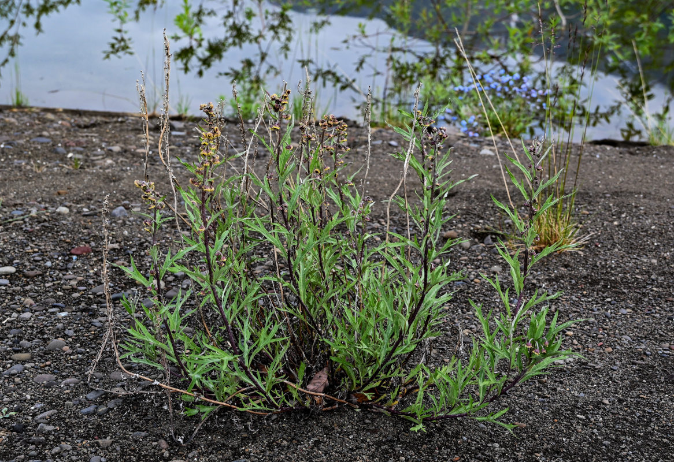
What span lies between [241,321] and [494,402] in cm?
95

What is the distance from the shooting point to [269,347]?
1.87m

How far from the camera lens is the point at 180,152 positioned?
4.54 metres

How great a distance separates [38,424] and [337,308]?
1.05 meters

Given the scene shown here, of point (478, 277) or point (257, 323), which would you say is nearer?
point (257, 323)

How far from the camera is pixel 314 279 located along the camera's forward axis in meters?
1.76

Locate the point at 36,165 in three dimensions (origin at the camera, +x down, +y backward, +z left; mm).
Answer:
(-482, -4164, 2205)

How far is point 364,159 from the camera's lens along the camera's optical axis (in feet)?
15.1

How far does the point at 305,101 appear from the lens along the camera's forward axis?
1.65 meters

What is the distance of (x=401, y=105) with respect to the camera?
20.4ft

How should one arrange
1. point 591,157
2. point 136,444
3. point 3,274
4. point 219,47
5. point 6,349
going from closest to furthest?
point 136,444 → point 6,349 → point 3,274 → point 591,157 → point 219,47

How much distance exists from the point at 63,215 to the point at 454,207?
95.0 inches

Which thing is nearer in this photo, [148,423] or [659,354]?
[148,423]

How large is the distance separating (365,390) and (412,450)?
0.77 ft

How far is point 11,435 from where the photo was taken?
1.80 metres

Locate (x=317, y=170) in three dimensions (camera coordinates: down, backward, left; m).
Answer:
(-0.18, -1.67, 0.06)

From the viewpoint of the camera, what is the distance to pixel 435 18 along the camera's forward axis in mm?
7426

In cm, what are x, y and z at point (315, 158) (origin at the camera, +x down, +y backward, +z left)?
(-20, -156, 6)

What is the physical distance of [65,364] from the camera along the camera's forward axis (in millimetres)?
2170

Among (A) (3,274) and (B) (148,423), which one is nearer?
(B) (148,423)

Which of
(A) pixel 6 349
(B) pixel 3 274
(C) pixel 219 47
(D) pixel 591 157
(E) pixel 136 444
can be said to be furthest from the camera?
(C) pixel 219 47

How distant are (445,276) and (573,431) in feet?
2.62

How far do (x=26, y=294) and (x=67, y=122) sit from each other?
298 cm
